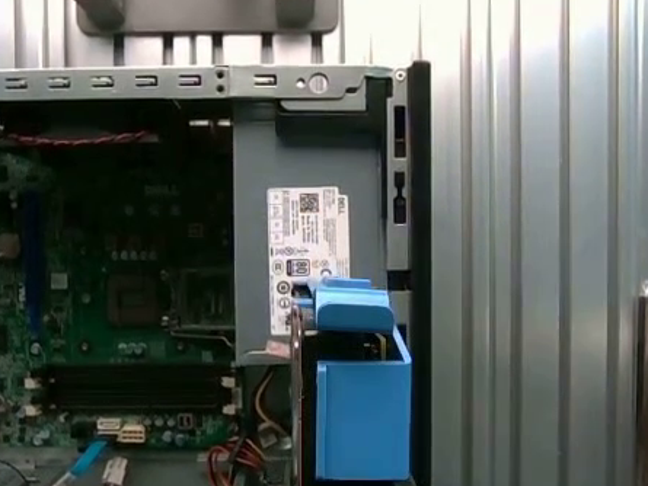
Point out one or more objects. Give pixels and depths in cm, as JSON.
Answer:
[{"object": "disk", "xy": [357, 413], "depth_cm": 11.4}, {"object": "power supply", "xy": [306, 253], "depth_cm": 30.5}]

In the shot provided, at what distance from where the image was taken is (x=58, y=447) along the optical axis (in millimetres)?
438

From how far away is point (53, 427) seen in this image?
433 millimetres

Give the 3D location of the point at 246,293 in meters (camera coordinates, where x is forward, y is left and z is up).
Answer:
(0.303, 0.041, -0.027)

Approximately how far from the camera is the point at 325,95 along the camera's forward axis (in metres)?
0.292

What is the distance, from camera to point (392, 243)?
298mm

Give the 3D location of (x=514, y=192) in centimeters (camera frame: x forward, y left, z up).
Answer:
(47.2, -15.3, 4.0)

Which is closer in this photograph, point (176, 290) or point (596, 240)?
point (176, 290)

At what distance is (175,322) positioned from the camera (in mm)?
434

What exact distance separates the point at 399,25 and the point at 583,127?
16.9cm

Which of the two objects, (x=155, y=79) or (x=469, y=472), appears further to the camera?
(x=469, y=472)

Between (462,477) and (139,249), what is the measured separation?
1.042 ft

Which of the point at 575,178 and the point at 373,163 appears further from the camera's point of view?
the point at 575,178

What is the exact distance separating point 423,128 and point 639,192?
0.899 ft

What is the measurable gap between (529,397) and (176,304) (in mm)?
292

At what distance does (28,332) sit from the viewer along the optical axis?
43.3 centimetres

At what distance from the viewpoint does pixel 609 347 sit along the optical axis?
1.552 feet

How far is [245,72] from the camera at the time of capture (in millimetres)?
290
